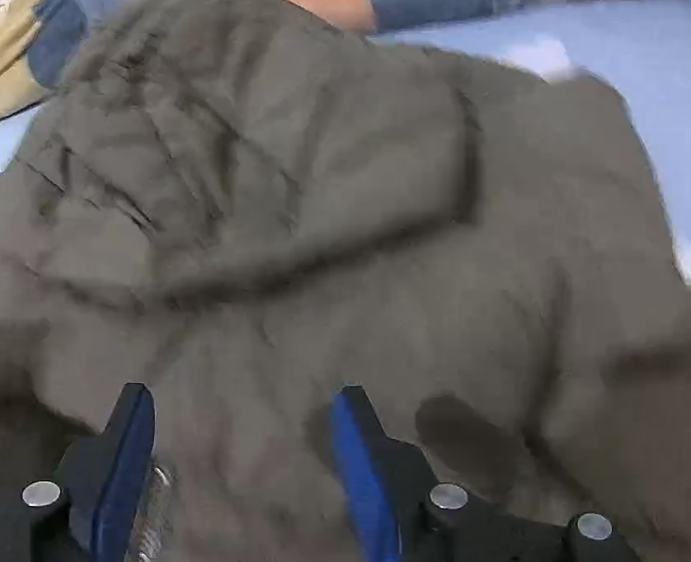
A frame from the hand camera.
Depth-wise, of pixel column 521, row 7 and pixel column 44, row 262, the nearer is pixel column 44, row 262.
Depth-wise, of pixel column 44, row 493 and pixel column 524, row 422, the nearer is pixel column 44, row 493.
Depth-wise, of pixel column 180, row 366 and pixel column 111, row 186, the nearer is pixel column 180, row 366.
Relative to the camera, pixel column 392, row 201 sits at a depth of 199mm.
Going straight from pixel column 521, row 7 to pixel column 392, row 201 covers 399mm.
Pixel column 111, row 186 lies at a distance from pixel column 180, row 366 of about 101mm.
